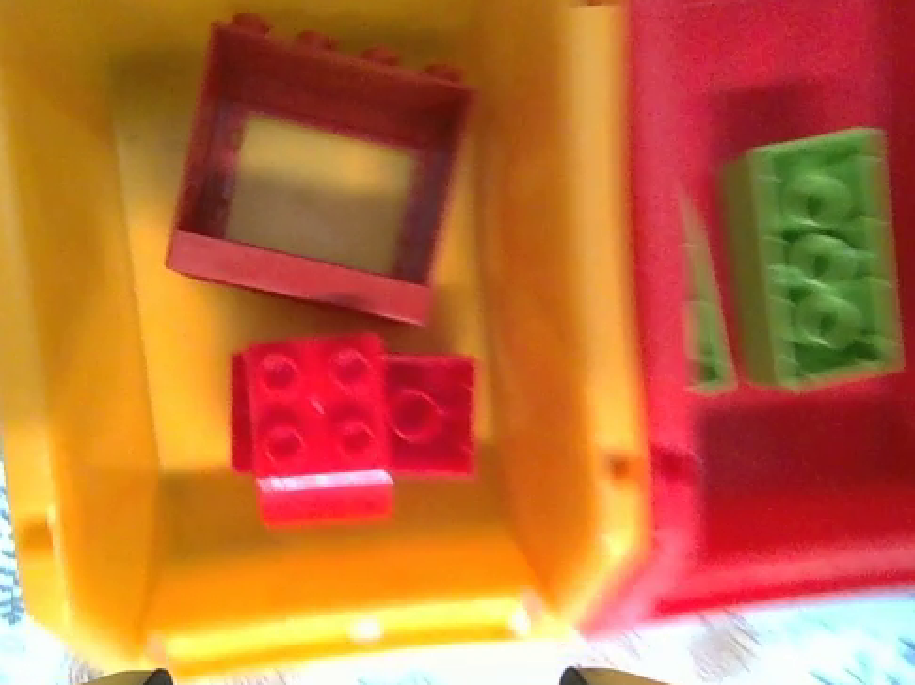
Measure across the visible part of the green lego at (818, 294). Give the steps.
Physical size ~ 6.4 cm
Edges: (799, 139), (829, 380)
Size in pixels = sqrt((829 - 799)**2 + (380 - 139)**2) = 243 px
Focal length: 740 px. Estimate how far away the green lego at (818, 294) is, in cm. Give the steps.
Depth = focal length * physical size / size in pixels = 740 * 6.4 / 243 = 19.5 cm
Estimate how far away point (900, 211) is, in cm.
20.9
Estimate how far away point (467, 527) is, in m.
0.21
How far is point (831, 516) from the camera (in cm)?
19.8
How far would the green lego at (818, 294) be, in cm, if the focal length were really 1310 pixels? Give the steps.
Depth = focal length * physical size / size in pixels = 1310 * 6.4 / 243 = 34.5 cm
